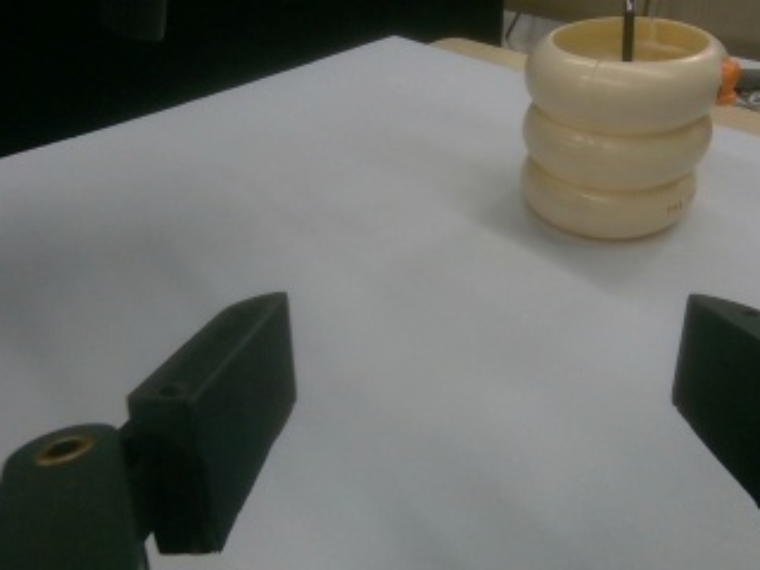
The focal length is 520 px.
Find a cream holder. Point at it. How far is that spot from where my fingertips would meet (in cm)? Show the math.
Where the fingertips would meet: at (476, 315), depth ≈ 11.2 cm
Cream holder: at (616, 119), depth ≈ 24.5 cm
Ahead = object depth - fingertip depth = 24.5 - 11.2 = 13.3 cm
Right of the fingertips ≈ 7.7 cm
Down from the fingertips ≈ -8.5 cm
Straight-line distance = √(ahead² + right² + down²) = √(13.3² + 7.7² + (-8.5)²) = 17.6 cm
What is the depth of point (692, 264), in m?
0.28
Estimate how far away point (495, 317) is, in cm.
25.8
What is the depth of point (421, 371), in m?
0.23
